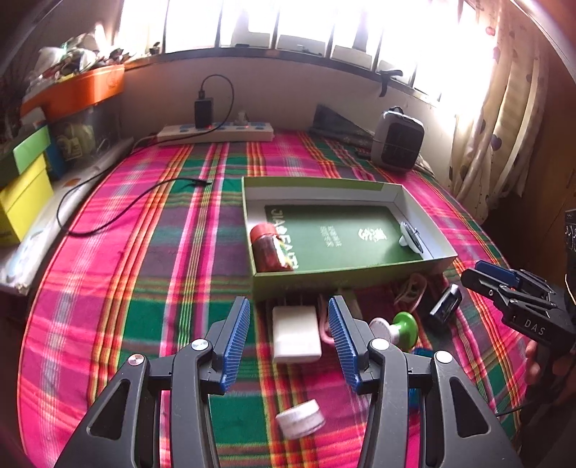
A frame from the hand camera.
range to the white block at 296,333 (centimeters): 14.6
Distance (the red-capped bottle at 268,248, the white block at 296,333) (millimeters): 71
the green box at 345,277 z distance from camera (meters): 0.178
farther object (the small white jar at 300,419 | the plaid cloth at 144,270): plaid cloth
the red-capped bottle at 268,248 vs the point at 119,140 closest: red-capped bottle at 268,248
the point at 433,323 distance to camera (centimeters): 17.3
